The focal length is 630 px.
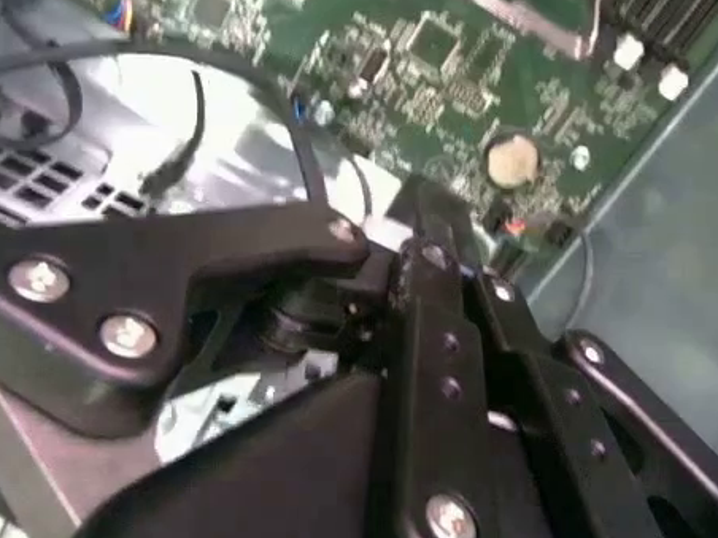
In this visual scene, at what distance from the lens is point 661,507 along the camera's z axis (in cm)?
10.0

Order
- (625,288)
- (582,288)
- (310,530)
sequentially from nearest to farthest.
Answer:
(310,530), (625,288), (582,288)

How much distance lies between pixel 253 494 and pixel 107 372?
0.019 metres

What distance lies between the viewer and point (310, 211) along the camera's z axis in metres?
0.113

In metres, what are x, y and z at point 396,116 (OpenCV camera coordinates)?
(0.015, -0.060, 0.243)

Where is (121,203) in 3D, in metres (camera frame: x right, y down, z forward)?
(-0.097, -0.027, 0.261)

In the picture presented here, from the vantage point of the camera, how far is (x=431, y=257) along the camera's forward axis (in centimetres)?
12.6

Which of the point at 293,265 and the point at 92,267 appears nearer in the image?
the point at 92,267

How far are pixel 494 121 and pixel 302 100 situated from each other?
75 millimetres

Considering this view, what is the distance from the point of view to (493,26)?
8.78 inches

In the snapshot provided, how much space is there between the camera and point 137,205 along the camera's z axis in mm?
265

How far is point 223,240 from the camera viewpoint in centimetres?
9.4

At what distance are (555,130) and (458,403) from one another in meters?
0.191

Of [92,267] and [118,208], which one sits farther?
[118,208]

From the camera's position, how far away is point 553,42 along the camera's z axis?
22.7 centimetres

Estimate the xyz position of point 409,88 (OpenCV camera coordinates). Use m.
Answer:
(0.019, -0.069, 0.236)

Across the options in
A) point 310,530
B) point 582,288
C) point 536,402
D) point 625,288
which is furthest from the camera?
point 582,288

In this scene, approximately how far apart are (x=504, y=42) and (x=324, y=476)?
7.79 inches

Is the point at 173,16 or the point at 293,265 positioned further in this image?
the point at 173,16

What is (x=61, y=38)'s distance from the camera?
0.767 ft

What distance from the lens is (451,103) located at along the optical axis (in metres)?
0.239

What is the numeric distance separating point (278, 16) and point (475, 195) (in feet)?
0.342

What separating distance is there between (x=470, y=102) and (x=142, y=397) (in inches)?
7.80
